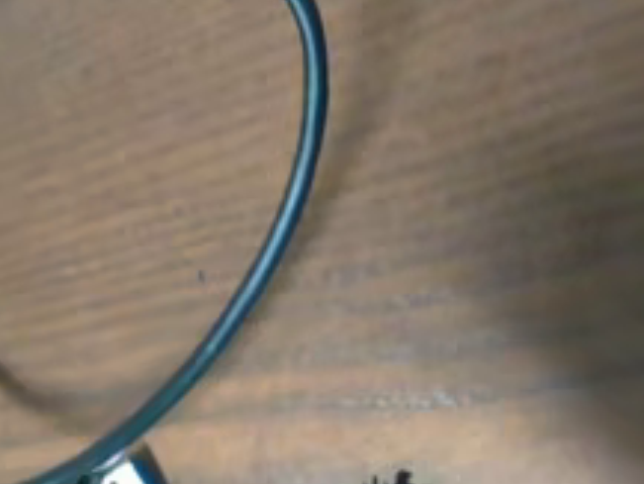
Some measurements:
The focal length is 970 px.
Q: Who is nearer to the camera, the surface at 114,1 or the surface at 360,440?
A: The surface at 360,440
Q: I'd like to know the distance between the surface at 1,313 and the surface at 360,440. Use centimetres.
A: Approximately 9.8 cm
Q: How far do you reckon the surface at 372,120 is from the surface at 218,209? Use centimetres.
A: Approximately 3.9 cm
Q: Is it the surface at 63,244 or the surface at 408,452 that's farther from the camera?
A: The surface at 63,244
